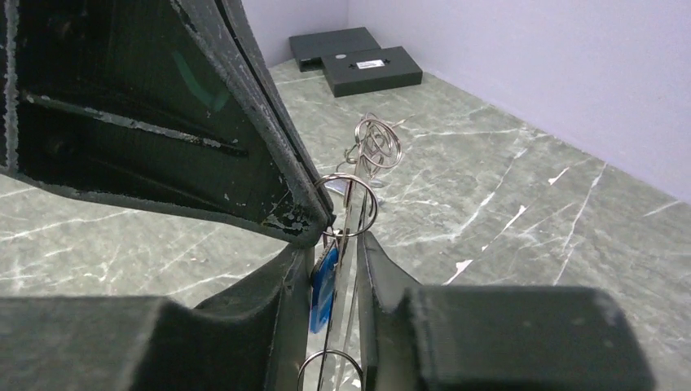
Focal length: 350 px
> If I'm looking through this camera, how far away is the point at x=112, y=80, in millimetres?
It's about 87 millimetres away.
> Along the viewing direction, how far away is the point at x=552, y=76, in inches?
Estimated at 19.6 inches.
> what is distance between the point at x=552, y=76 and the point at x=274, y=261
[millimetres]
approx 530 millimetres
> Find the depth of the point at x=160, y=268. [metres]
0.379 metres or so.
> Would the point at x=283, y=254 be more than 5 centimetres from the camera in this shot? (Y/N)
Y
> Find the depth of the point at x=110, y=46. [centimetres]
The point at x=110, y=46 sits about 8.3 centimetres away.
